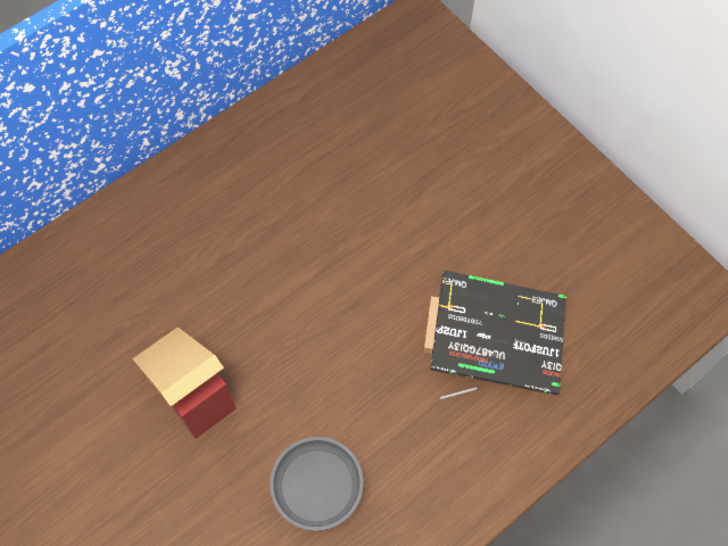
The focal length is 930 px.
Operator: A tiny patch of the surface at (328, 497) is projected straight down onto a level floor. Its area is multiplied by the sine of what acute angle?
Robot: about 90°
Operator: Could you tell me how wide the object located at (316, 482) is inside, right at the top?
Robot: about 10 centimeters
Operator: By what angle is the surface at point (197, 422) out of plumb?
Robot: about 0°
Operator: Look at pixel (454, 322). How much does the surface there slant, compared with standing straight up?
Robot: about 81°
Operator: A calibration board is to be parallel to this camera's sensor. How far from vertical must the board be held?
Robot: about 65°
